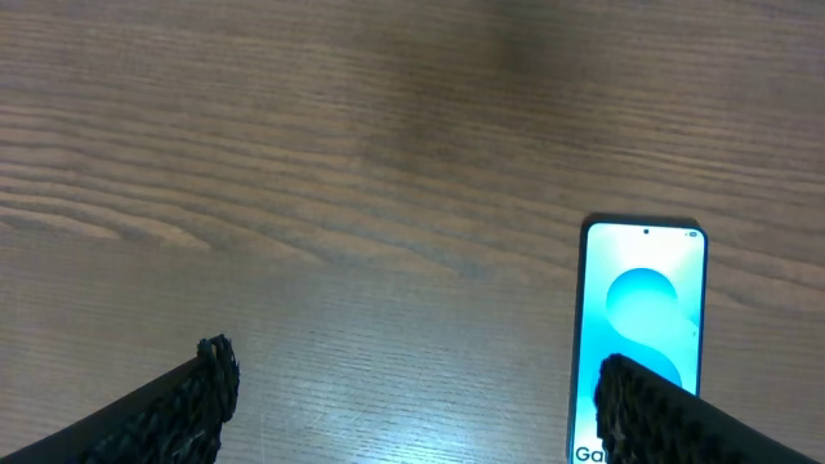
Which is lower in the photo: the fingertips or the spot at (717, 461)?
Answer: the spot at (717, 461)
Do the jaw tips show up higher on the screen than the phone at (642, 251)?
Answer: no
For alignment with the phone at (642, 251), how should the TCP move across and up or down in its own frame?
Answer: 14.0 centimeters right / 5.2 centimeters down
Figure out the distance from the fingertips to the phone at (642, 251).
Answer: 21.6 centimeters
